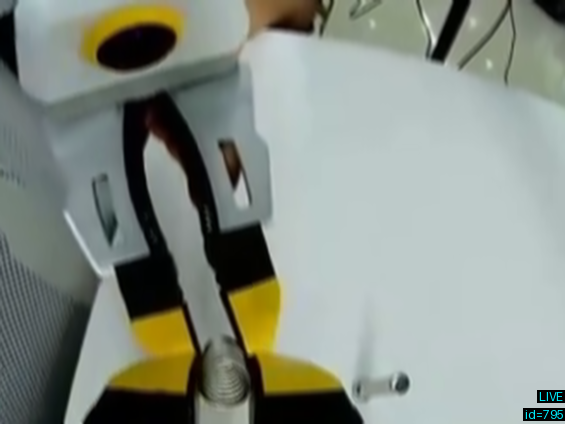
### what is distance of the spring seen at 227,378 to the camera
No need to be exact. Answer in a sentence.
The spring seen at 227,378 appears at a camera distance of 111 mm.

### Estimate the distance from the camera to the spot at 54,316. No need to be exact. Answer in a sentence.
In camera coordinates, the spot at 54,316 has a depth of 222 mm.

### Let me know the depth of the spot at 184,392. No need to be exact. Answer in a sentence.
Along the camera's viewing axis, the spot at 184,392 is 83 mm out.

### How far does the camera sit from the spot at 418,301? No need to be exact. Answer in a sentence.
The distance from the camera to the spot at 418,301 is 270 mm.

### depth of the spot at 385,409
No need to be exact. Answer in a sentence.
The depth at the spot at 385,409 is 223 mm.

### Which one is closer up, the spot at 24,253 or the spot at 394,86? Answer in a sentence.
Depth-wise, of the spot at 24,253 and the spot at 394,86, the nearer is the spot at 24,253.

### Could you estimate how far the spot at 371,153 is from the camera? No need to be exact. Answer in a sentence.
The camera is separated from the spot at 371,153 by 341 mm.

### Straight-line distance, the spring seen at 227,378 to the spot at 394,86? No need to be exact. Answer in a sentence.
The Euclidean distance from the spring seen at 227,378 to the spot at 394,86 measures 388 mm.

